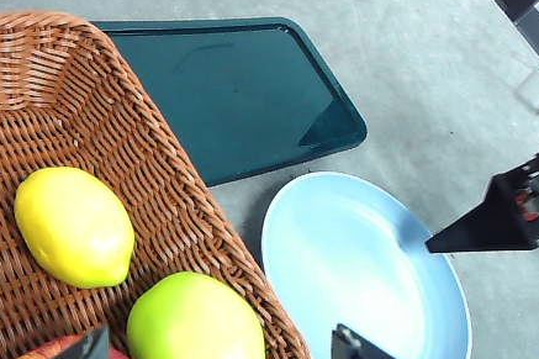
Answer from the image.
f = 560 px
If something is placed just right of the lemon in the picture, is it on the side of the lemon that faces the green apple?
yes
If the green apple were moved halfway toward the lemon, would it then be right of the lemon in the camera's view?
yes
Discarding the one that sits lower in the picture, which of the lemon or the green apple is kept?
the lemon
